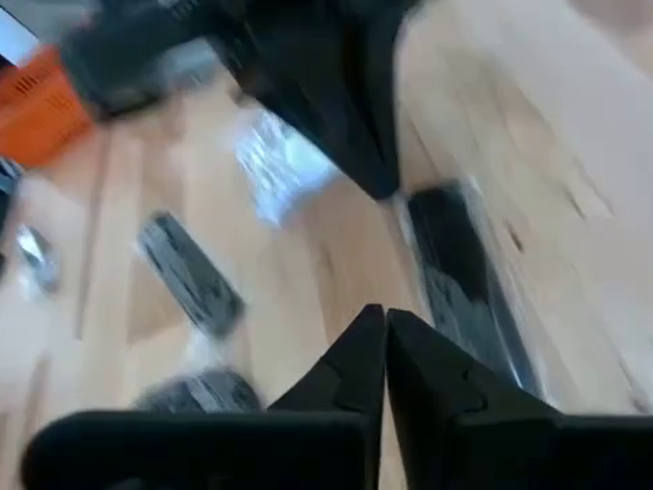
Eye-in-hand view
Seen from the camera, point (525, 55) lies at a depth of 22.5 centimeters.
In camera coordinates, point (271, 309) has a depth of 23.1 centimeters.
The distance between the lens and point (578, 223) is 17.1 centimeters.
